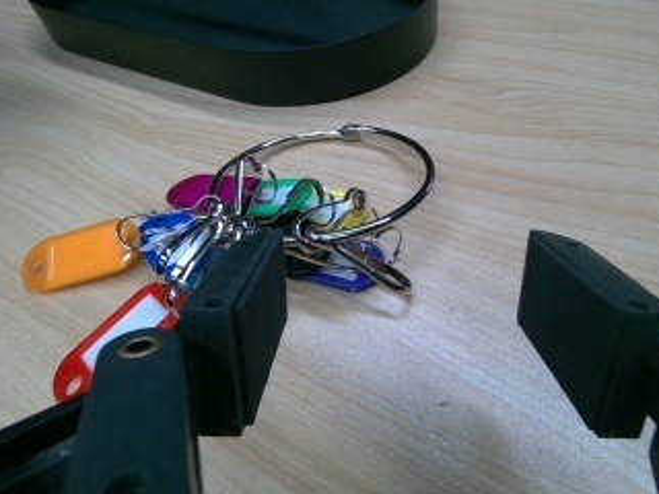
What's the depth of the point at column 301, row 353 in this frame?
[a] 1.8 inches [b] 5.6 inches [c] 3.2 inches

b

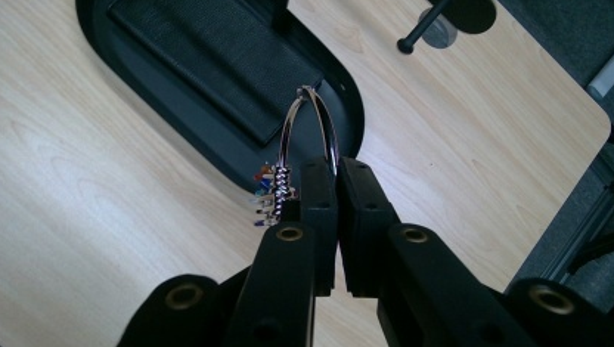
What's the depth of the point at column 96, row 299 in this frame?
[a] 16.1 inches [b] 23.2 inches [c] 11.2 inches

c

